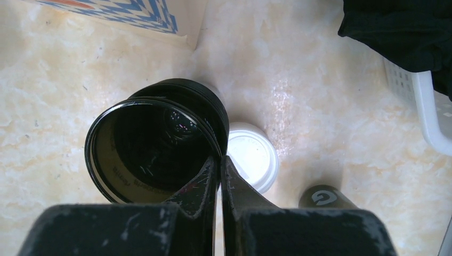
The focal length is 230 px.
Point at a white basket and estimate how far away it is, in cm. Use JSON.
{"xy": [416, 82], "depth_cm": 18.5}
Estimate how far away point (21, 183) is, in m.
0.341
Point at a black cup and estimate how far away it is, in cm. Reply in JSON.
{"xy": [154, 137], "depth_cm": 19.5}
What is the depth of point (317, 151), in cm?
31.6
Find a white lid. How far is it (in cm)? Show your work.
Location: (251, 152)
Edge pixels: (231, 123), (272, 184)
Size in the image = √((272 − 231)² + (184 − 123)²) = 73 px
Actual size ≈ 8.9 cm
Distance from the camera = focal length × actual size / size in the image = 230 × 8.9 / 73 = 28.0 cm
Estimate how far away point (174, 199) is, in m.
0.079
